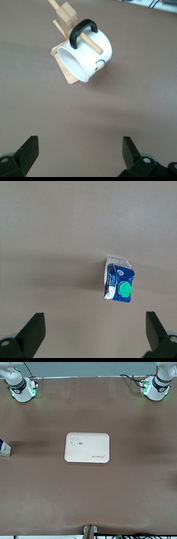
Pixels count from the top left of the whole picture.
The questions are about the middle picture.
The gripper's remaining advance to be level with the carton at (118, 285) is 23.7cm.
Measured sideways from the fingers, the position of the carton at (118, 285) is 4.1cm right.
